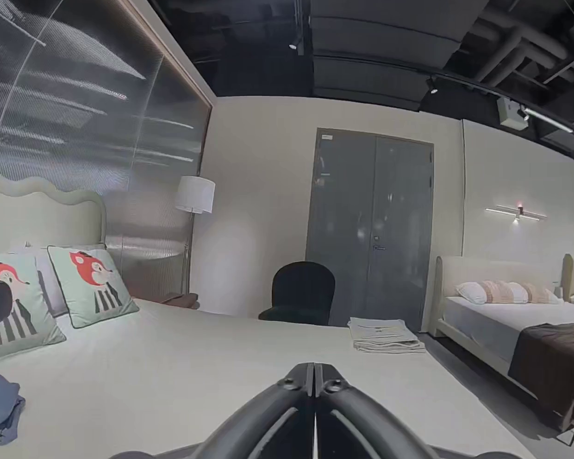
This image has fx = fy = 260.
From where the picture was taken, pixel (377,306) is about 274 centimetres away.
The camera is separated from pixel (214,248) by 292 centimetres.
Of pixel (351,37) and pixel (336,342), the one nearer the lens is pixel (336,342).
Along the optical axis, pixel (524,262) is offset behind pixel (385,351) by 155 centimetres.
The Euclidean distance from pixel (214,248) to pixel (336,342) measures 216 centimetres.
Pixel (280,277) is at a depth of 203 centimetres.
The estimated distance from pixel (280,277) to pixel (377,306) is 137 centimetres.
distance from pixel (524,262) to pixel (385,351) is roughly 312 centimetres
